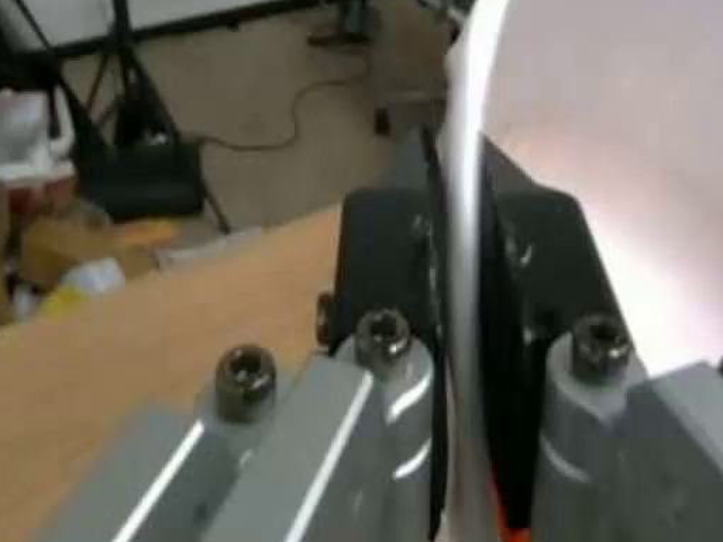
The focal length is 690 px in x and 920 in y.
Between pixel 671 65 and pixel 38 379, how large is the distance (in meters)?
0.524

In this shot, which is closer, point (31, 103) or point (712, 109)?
point (712, 109)

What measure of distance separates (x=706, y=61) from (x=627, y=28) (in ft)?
0.093

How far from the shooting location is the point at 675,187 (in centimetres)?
20.6

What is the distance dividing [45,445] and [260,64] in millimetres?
2334

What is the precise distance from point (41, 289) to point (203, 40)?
4.529 feet

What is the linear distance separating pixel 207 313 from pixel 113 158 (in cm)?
152.9

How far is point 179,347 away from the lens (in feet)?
1.953

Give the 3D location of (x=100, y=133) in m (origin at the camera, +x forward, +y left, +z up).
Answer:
(2.158, 0.815, 0.328)

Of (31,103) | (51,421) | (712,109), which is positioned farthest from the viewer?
(31,103)

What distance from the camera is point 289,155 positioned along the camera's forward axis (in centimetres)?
233.7

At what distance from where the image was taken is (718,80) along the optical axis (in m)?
0.198

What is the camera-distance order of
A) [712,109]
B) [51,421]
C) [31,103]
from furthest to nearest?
[31,103], [51,421], [712,109]

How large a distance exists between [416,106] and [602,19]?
2.363 metres

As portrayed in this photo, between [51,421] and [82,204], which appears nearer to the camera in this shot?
[51,421]

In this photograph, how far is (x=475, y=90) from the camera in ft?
0.396

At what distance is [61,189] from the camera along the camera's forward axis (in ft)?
5.693

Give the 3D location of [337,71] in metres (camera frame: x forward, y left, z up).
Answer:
(2.735, 0.095, 0.610)

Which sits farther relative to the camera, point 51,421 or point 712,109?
point 51,421

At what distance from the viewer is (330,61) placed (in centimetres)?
278.6

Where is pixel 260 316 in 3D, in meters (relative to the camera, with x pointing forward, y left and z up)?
(0.621, 0.090, -0.029)

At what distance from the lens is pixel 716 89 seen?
0.653 feet

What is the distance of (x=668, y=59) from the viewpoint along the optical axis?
196 millimetres
